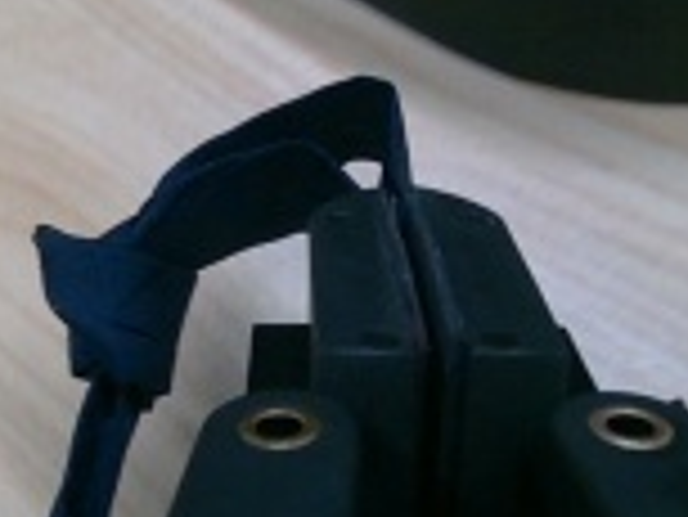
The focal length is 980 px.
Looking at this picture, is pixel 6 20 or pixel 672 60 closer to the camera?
pixel 672 60

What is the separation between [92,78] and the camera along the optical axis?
184mm

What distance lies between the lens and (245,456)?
2.73 inches

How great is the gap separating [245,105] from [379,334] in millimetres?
106

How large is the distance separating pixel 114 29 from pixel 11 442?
0.085 metres

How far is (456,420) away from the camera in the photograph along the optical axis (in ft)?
0.259

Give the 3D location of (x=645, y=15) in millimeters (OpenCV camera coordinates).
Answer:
(47, -38, 154)

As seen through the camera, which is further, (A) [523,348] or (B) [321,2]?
(B) [321,2]

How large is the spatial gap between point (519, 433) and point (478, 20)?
4.20 inches

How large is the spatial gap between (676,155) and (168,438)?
0.096 m

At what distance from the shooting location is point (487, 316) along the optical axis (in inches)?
3.20

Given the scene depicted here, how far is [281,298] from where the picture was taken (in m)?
0.159

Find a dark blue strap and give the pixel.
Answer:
(200,209)

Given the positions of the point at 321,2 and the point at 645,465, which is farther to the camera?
the point at 321,2

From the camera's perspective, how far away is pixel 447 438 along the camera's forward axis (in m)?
0.080

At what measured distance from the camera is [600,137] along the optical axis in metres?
0.170

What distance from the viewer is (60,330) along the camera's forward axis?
0.515 feet

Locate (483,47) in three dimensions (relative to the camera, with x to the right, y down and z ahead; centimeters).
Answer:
(2.5, -3.8, 17.4)
